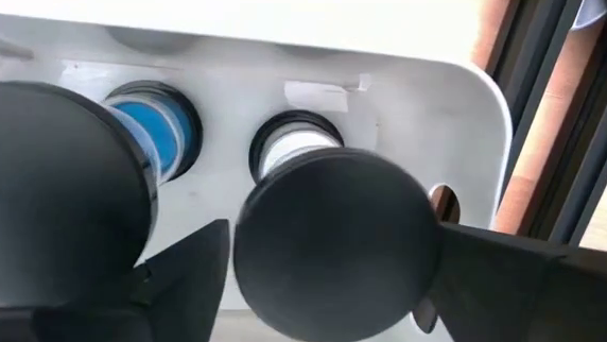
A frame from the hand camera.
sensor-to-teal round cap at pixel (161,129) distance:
0.115 metres
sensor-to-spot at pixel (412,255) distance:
0.079 metres
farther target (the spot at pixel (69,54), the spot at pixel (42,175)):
the spot at pixel (69,54)
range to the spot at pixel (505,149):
0.100 metres
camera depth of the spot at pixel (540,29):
0.163 metres
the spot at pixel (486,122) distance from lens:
0.105 metres
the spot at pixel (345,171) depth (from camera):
0.072 metres
